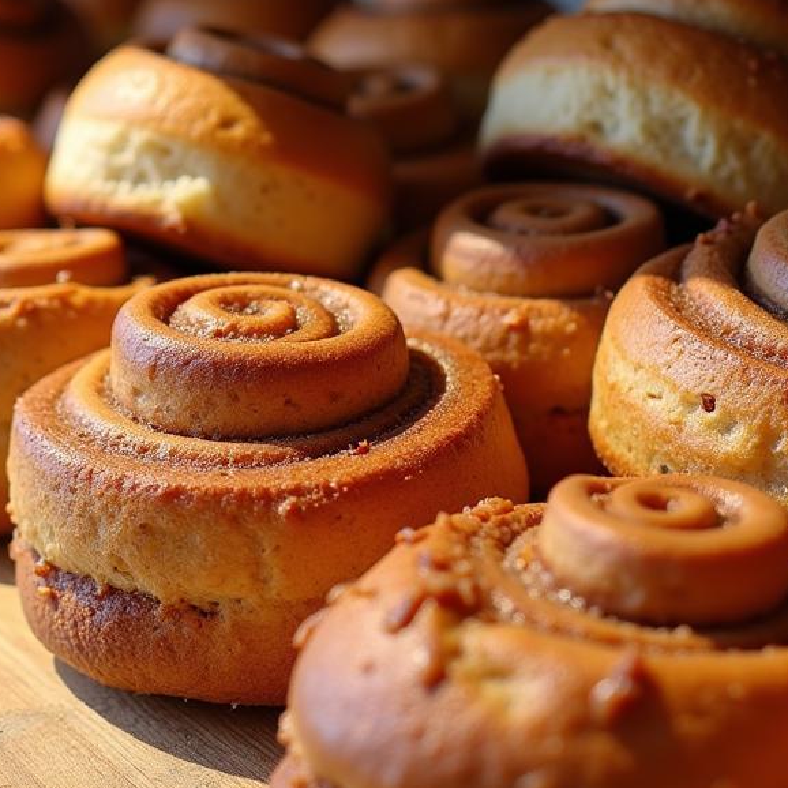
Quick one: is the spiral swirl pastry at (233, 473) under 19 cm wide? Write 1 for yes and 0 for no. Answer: 1
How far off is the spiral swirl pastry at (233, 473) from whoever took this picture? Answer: 42.6 cm.
